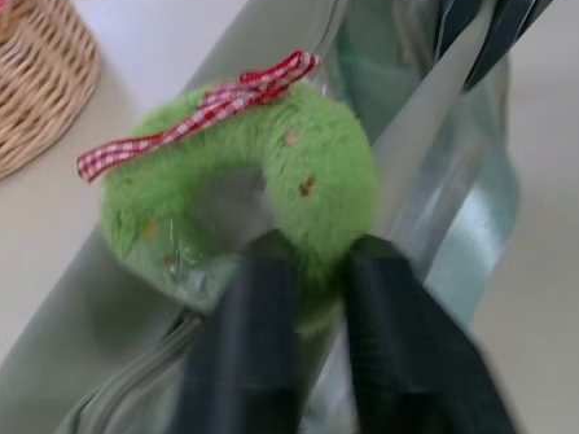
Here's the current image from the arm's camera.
The distance from the camera to the surface at (472, 0) is 0.151 meters.
Depth-wise, the surface at (7, 127) exceeds the surface at (343, 296) by 0.269 meters.
Of the surface at (60, 34) and the surface at (333, 301), the camera is closer to the surface at (333, 301).
In this image, the depth of the surface at (179, 140) is roughly 0.106 meters.
The surface at (248, 106) is at a depth of 0.103 meters.
Taking depth into account, the surface at (60, 34) and the surface at (179, 140) are 0.331 meters apart.
